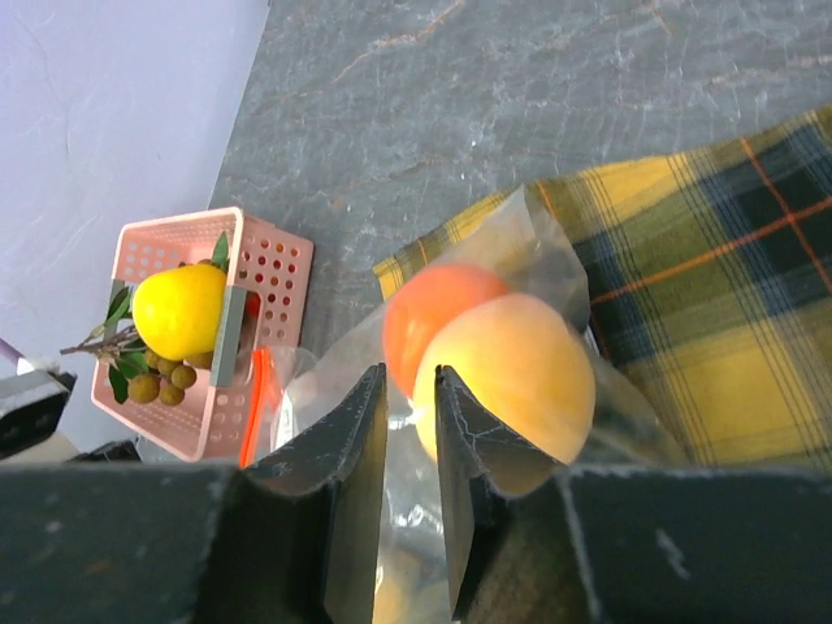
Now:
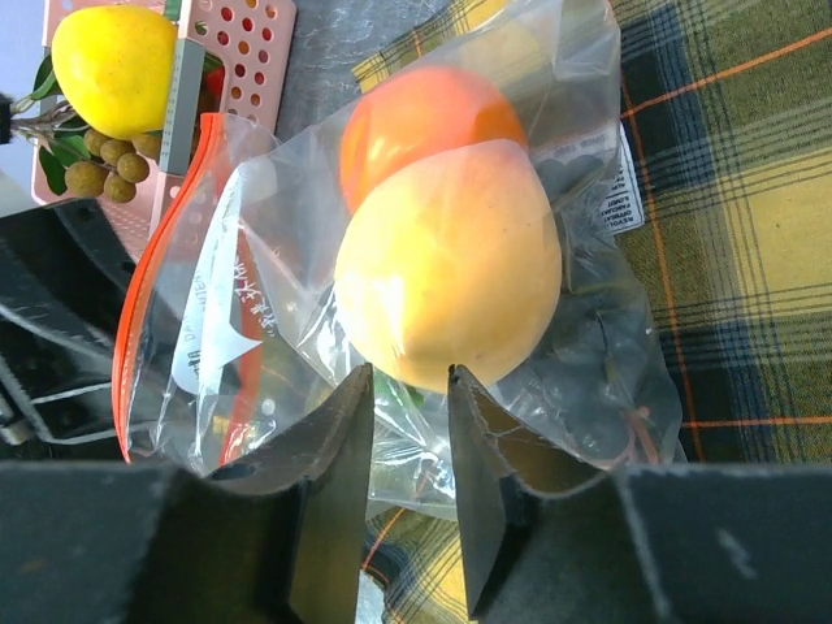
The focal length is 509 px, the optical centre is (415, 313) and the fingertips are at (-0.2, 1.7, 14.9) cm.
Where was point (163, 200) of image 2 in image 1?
[212, 409]
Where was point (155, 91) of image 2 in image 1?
[208, 325]
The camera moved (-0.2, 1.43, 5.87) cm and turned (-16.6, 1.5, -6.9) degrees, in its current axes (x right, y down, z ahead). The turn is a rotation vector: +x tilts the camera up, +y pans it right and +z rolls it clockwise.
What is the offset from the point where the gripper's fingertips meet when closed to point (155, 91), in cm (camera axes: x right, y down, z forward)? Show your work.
Match in image 1: (208, 325)
Lens distortion: small
With the camera's turn undone = (208, 325) rotated by (16.6, -1.5, 6.9) degrees = (192, 146)
Shift in y = 146 − 91 = 55 px
Pixels from centre = 146 − 313 = -167 px
Depth = (focal length × move down − pixels from centre × move ahead) ÷ shift = (509 × 1.43 − (-167) × 5.87) ÷ 55 = (727.87 − (-980.29)) ÷ 55 = 1708.16 ÷ 55 = 31.1 cm
Right of the camera ≈ -16.1 cm
Down from the camera ≈ -13.7 cm
Offset = (right, down, depth) − fingertips = (-16.1, -13.7, 31.1) − (-0.2, 1.7, 14.9) = (-15.9, -15.4, 16.2) cm
Between the fingers? no
